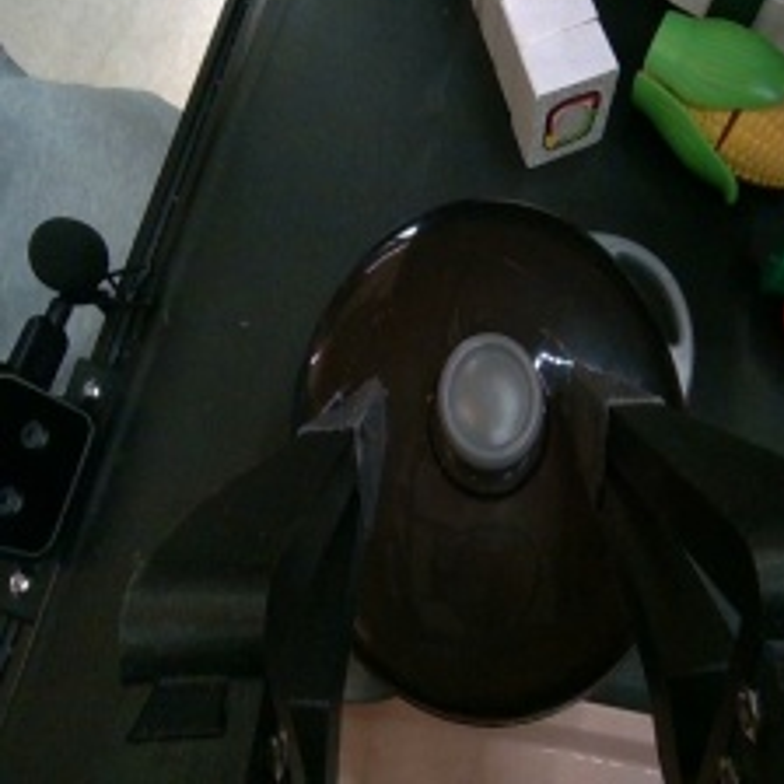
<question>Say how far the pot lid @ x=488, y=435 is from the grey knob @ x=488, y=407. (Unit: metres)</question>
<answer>0.006 metres</answer>
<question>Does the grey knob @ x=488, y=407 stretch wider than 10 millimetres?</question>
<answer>yes</answer>
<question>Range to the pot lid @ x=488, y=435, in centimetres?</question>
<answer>16.0 centimetres</answer>
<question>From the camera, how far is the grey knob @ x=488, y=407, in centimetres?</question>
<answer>16.2 centimetres</answer>
